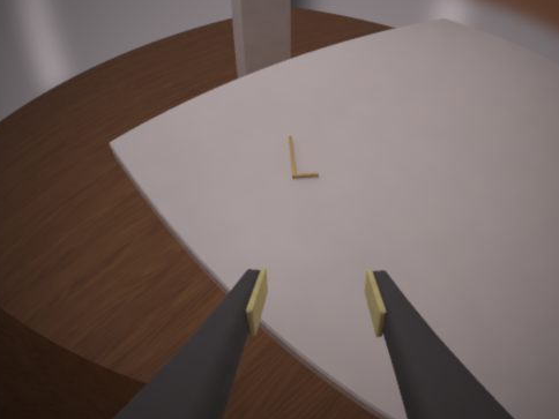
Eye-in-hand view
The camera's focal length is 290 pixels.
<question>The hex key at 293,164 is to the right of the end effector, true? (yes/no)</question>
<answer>no</answer>
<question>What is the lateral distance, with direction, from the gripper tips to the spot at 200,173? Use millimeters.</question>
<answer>Just about 128 mm left.</answer>
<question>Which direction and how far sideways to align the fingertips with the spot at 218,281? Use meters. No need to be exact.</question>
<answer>0.08 m left, more or less.</answer>
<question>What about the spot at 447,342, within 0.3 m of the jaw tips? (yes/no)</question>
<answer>yes</answer>
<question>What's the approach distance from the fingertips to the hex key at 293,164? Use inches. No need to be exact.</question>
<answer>Something like 9 in.</answer>
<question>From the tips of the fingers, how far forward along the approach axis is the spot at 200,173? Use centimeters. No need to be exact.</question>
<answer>21 cm forward.</answer>
